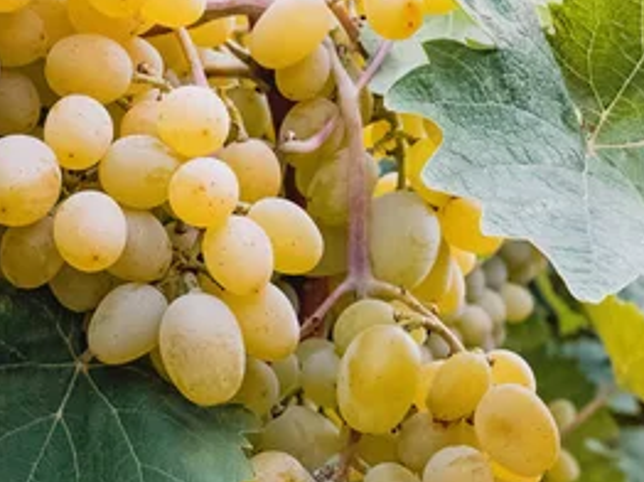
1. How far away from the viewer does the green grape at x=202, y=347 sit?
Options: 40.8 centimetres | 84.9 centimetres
40.8 centimetres
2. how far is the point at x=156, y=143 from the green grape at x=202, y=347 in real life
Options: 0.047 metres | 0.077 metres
0.047 metres
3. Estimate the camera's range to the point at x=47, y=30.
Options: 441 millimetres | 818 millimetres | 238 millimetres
441 millimetres
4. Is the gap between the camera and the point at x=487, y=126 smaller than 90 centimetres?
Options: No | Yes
Yes
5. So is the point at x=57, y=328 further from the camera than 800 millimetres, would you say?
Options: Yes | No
No
